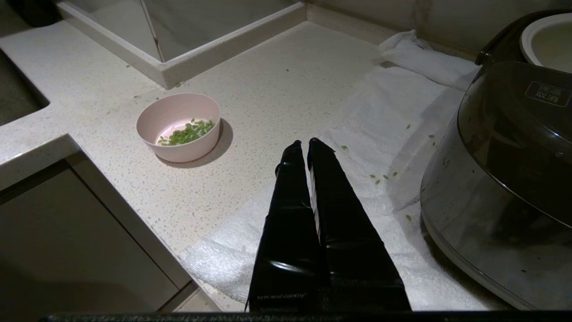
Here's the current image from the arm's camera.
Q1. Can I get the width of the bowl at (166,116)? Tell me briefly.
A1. Looks like 0.119 metres.

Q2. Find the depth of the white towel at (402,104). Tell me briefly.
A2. Around 0.483 metres.

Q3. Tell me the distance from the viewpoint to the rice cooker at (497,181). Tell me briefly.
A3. 0.190 metres from the camera.

